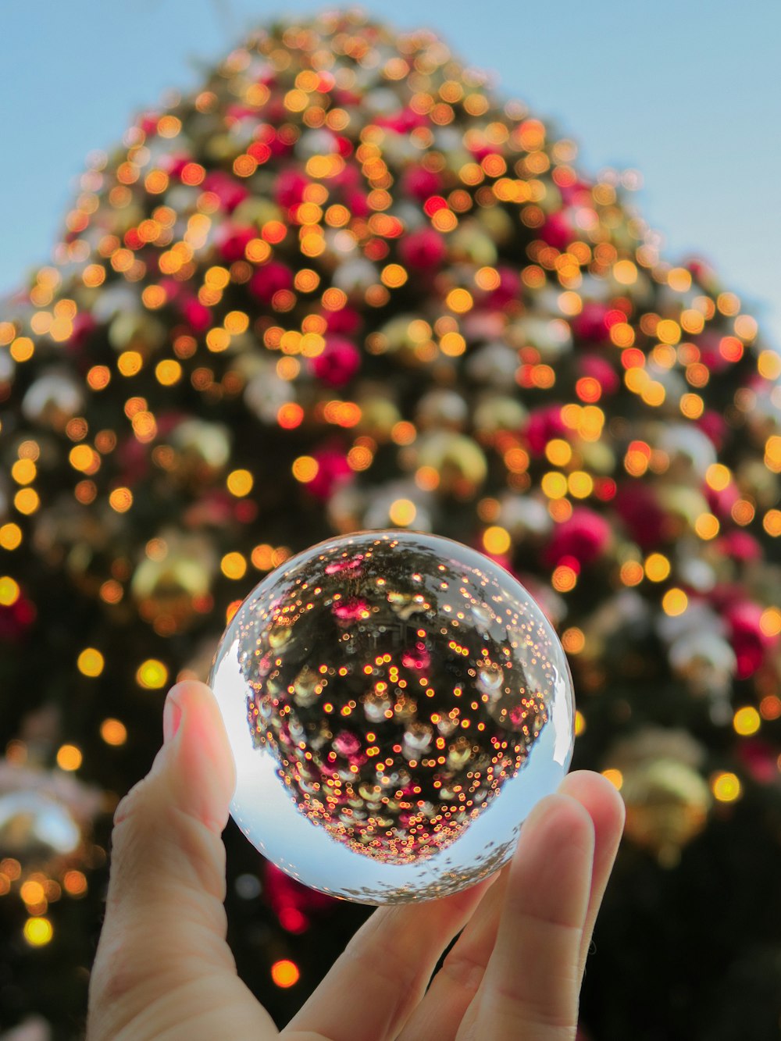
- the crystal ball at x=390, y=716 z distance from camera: 211 millimetres
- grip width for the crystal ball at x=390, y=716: 80 millimetres
